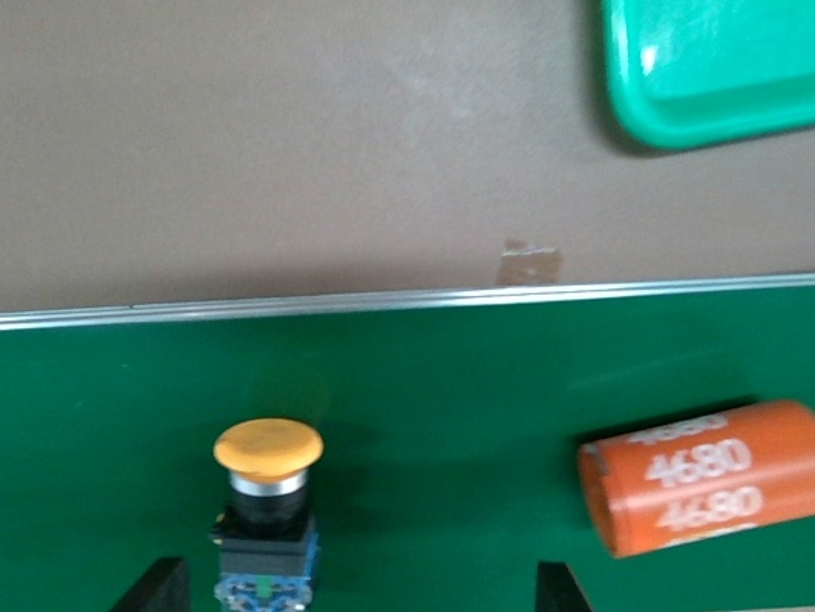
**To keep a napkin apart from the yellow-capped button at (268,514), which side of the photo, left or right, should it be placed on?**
right

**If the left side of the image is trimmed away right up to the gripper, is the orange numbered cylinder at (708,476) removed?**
no

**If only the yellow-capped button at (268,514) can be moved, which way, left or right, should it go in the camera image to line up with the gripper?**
right

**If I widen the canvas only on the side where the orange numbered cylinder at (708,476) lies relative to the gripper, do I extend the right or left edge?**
right

